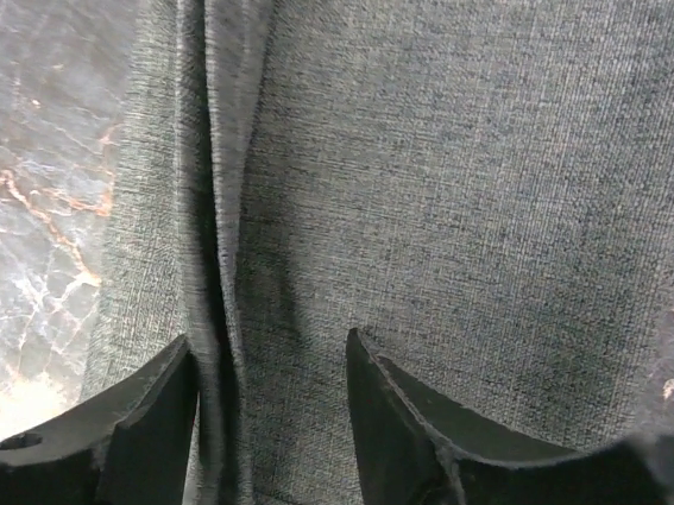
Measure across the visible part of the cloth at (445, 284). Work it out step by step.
Real span ≈ 17.0 cm
Edges: (104, 284), (669, 284)
Apparent span = 669 − 104 = 565 px
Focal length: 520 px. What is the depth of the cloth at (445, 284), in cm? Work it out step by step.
Depth = focal length × real span / apparent span = 520 × 17.0 / 565 = 15.6 cm
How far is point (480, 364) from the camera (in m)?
0.16
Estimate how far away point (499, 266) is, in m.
0.15
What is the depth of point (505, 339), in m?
0.15
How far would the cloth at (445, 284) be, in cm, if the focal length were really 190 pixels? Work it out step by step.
Depth = focal length × real span / apparent span = 190 × 17.0 / 565 = 5.7 cm
